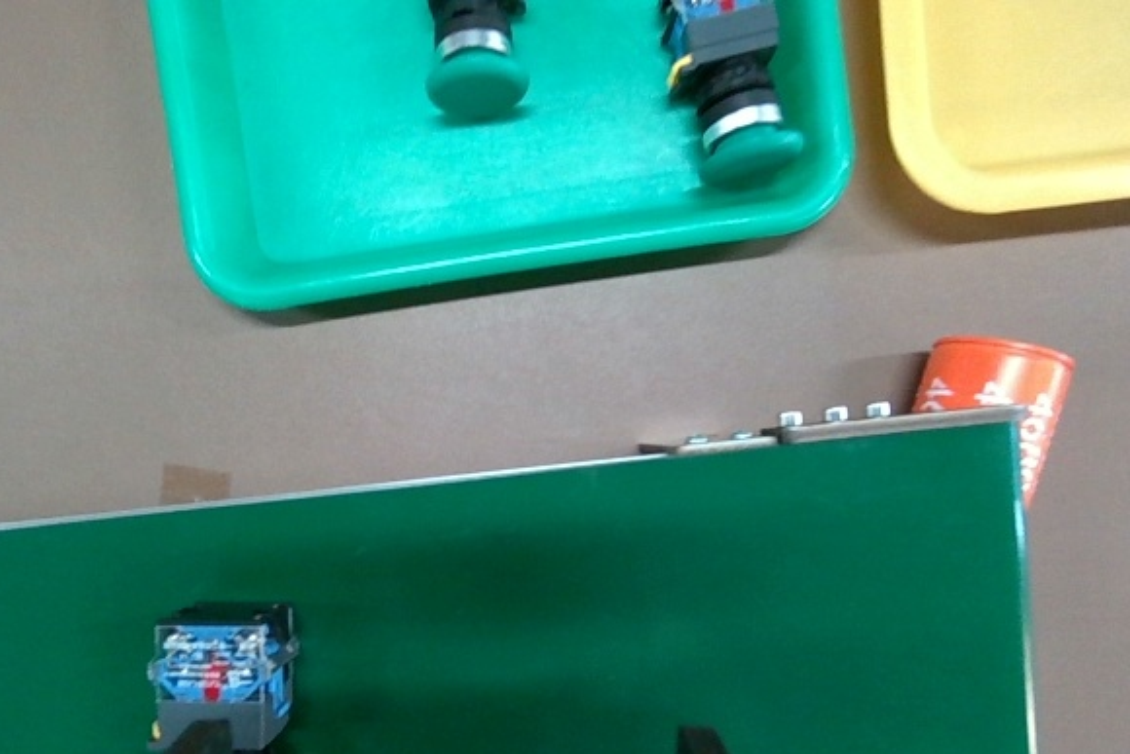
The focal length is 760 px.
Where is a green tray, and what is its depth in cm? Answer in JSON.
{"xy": [326, 186], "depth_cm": 30.6}
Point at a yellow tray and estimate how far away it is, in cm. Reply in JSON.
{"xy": [1006, 88], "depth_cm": 29.2}
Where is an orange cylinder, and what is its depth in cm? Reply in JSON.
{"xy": [971, 371], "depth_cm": 26.9}
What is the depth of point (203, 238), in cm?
28.9
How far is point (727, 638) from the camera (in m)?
0.244
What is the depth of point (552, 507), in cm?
24.3
